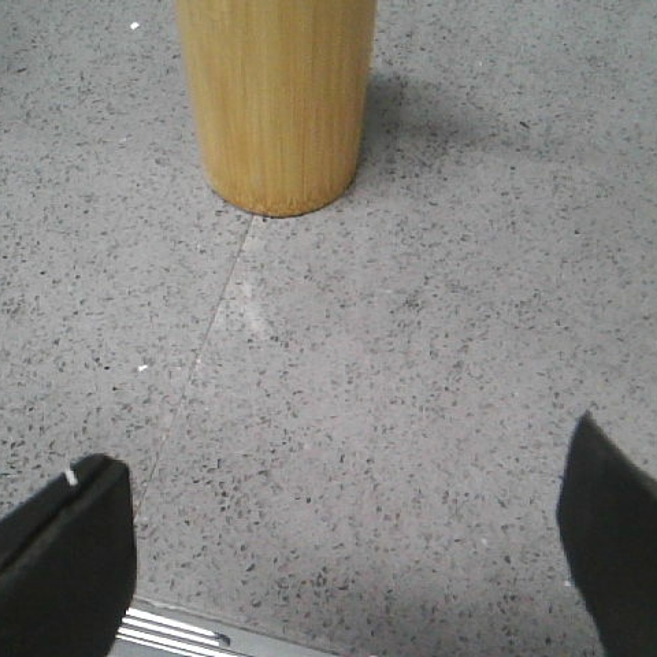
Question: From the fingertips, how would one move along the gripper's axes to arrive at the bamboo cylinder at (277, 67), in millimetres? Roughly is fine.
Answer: Left: 24 mm, then up: 68 mm, then forward: 173 mm

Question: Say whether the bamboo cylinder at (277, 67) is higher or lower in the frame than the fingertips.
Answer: Higher

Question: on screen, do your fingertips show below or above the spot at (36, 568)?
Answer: Above

